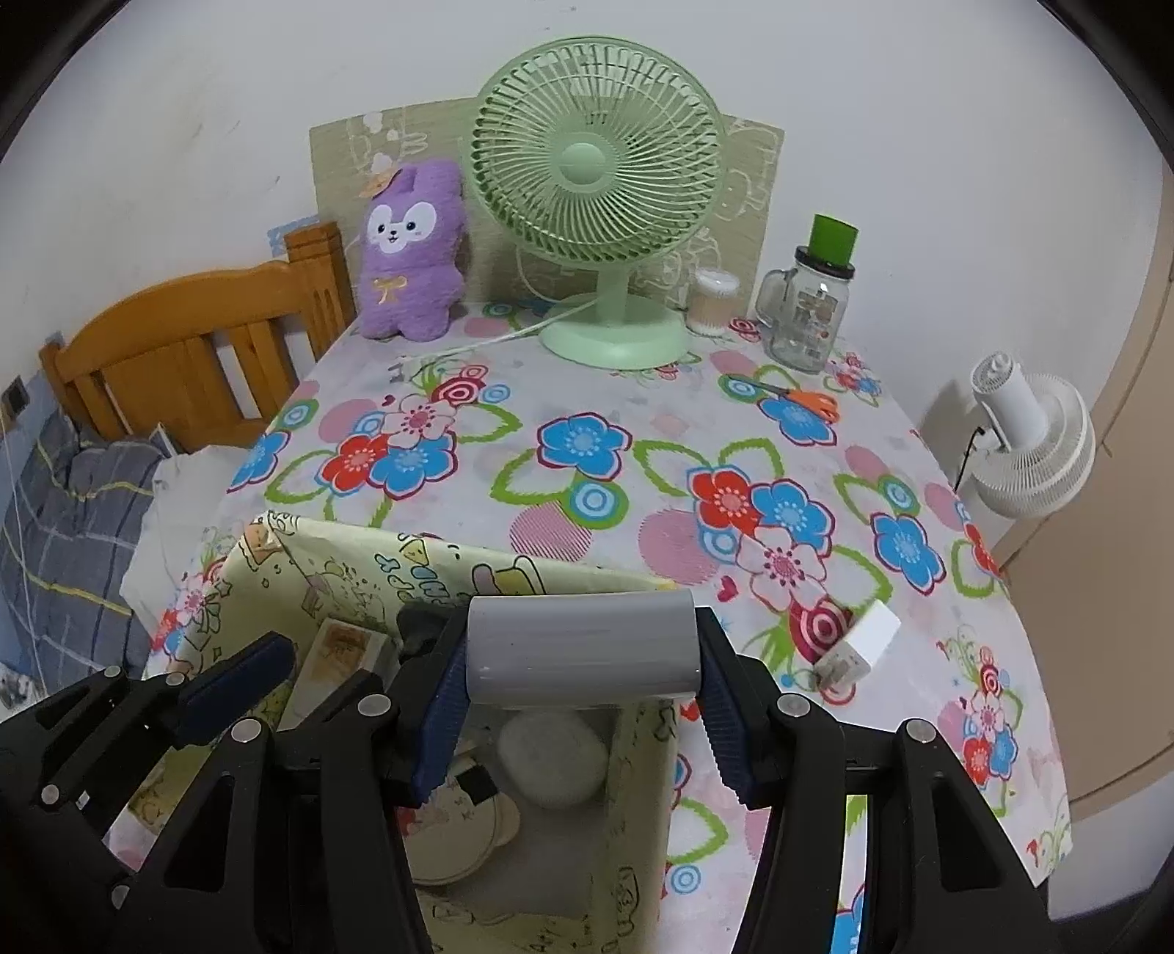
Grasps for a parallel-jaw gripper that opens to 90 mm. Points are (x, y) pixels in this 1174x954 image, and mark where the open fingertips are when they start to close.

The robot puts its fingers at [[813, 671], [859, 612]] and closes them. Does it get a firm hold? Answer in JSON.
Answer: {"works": true}

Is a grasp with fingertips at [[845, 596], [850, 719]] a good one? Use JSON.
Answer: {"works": true}

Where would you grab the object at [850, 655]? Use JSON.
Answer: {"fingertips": [[825, 627], [874, 677]]}

